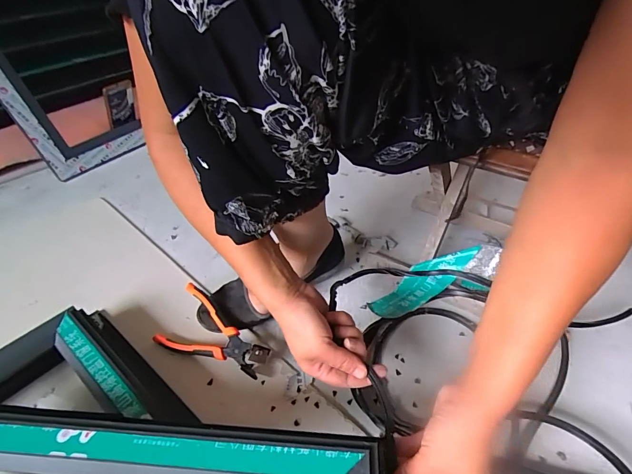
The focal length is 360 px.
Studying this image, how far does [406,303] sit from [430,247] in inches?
4.04

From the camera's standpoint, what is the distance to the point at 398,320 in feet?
1.844

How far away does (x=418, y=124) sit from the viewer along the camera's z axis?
0.348 meters

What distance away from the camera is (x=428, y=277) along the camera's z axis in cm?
59.4

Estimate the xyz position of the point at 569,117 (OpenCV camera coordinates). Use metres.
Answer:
(0.182, -0.086, 0.261)

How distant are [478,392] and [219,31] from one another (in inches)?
12.68

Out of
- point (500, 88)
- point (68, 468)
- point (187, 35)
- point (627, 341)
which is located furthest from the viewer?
point (627, 341)

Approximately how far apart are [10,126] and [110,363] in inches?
36.27

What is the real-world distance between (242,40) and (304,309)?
0.853ft

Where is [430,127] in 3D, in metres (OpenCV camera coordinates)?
(0.114, -0.109, 0.362)

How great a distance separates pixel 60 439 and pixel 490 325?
0.380 m

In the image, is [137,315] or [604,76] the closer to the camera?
[604,76]

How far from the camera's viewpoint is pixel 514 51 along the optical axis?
0.334 meters

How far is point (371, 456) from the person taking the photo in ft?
0.987

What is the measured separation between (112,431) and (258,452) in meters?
0.130

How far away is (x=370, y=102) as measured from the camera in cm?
28.3

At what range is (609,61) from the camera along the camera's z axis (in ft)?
0.703

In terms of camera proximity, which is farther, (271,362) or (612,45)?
(271,362)

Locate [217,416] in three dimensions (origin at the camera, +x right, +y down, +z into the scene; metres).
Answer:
(-0.126, 0.228, 0.463)

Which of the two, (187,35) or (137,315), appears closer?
(187,35)

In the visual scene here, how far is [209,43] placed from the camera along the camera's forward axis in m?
0.199

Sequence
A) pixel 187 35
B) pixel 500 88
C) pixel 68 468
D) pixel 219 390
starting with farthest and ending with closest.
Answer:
pixel 219 390 → pixel 500 88 → pixel 68 468 → pixel 187 35

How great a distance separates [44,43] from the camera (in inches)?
37.17
